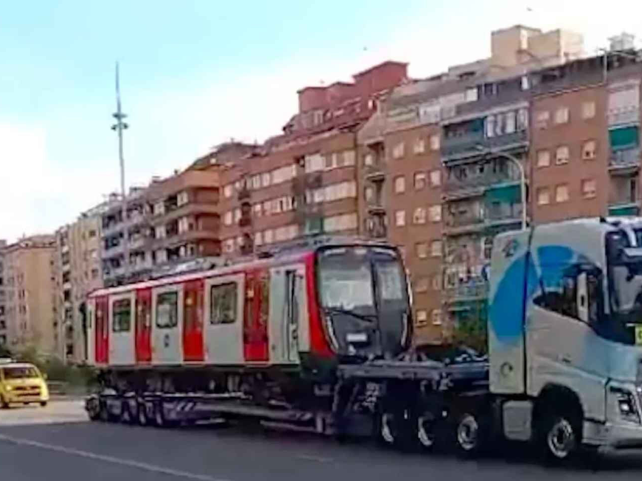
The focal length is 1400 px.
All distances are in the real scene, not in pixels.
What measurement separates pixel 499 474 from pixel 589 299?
8.58ft

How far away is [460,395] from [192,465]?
4.30m

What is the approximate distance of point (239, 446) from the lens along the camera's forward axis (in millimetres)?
26327

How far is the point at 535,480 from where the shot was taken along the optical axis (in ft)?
57.8

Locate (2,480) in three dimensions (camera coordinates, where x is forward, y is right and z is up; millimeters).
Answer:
(20637, -4694, -3542)

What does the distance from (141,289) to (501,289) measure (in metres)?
16.9

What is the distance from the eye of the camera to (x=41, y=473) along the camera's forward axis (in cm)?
2151

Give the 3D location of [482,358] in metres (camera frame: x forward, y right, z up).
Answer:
(21.73, 2.52, -1.84)

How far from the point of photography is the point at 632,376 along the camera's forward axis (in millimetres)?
18152

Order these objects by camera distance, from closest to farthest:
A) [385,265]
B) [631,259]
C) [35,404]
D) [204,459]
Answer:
[631,259], [204,459], [385,265], [35,404]

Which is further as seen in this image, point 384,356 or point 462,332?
point 462,332

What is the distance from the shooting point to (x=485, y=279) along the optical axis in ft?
71.1

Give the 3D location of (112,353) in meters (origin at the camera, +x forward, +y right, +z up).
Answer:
(38.15, -5.68, -3.09)

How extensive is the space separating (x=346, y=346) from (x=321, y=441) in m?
2.18

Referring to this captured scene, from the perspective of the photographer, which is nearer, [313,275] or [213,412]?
[313,275]

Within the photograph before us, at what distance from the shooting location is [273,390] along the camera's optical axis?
28.2m

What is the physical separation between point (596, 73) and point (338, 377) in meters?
57.3

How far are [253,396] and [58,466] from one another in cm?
697

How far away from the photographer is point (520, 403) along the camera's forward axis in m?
20.0

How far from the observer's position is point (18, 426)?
35.9 metres

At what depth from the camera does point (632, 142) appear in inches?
3001

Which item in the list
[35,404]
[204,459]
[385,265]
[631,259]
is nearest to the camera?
[631,259]

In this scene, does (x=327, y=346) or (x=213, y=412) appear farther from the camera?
(x=213, y=412)
